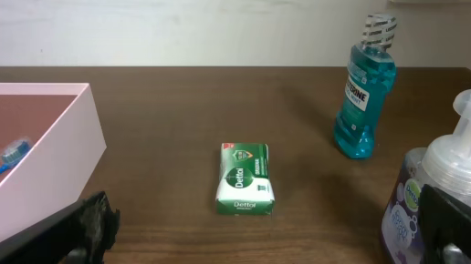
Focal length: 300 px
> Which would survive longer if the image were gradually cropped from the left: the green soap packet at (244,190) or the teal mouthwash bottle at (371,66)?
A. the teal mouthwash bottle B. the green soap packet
A. the teal mouthwash bottle
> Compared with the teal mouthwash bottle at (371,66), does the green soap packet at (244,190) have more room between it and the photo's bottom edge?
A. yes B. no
B. no
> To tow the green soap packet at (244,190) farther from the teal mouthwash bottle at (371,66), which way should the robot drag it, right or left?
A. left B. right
A. left
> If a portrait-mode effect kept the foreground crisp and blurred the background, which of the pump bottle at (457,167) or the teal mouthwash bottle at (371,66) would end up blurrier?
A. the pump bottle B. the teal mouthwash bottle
B. the teal mouthwash bottle
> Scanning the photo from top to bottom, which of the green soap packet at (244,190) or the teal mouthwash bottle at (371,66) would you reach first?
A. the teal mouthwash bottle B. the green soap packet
A. the teal mouthwash bottle
